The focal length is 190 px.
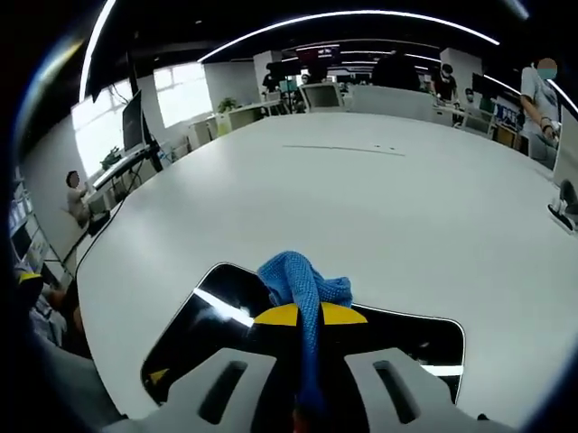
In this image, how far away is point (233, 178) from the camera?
1.127 feet

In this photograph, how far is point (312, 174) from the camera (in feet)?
1.000

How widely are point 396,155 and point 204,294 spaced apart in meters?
0.398

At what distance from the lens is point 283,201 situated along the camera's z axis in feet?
0.824

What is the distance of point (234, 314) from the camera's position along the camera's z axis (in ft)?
0.419

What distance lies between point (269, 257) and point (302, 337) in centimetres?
10.3

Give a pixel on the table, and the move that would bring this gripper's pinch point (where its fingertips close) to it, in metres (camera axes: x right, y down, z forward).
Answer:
[362,198], offset (0.067, -0.079, 0.105)

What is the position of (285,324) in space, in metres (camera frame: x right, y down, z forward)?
(-0.007, 0.050, 0.078)

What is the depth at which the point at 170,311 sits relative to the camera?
0.430ft

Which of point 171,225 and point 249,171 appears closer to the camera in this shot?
point 171,225

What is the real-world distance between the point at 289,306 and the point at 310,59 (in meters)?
3.059

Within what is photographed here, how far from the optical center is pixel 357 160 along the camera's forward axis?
0.337 metres

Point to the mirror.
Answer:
(194, 330)

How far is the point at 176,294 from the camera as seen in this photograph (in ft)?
0.483

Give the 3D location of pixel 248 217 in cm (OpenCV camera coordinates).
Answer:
(-6.6, 0.1, 23.3)

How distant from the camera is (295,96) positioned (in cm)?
360.1

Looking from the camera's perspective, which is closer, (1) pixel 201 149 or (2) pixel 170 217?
(2) pixel 170 217

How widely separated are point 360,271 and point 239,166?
0.345m

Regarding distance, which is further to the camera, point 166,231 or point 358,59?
point 358,59
